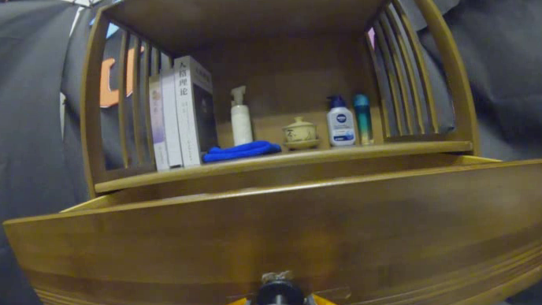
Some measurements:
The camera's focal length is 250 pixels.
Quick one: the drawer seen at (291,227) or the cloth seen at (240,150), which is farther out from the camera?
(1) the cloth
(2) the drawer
1
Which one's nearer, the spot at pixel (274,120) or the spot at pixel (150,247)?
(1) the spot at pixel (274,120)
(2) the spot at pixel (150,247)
2
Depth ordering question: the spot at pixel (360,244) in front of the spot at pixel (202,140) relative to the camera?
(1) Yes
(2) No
1
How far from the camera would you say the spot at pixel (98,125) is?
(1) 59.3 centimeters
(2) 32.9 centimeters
2
